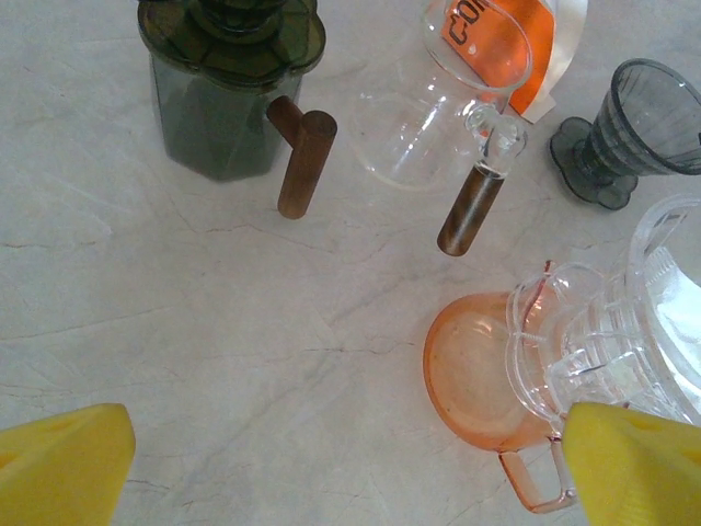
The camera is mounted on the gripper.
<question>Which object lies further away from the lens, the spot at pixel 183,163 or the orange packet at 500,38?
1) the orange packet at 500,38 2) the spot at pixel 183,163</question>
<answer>1) the orange packet at 500,38</answer>
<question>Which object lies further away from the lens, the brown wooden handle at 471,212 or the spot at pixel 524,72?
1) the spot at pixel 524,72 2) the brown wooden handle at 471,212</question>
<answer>1) the spot at pixel 524,72</answer>
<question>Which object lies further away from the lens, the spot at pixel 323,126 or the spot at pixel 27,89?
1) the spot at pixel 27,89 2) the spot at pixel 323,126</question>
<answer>1) the spot at pixel 27,89</answer>
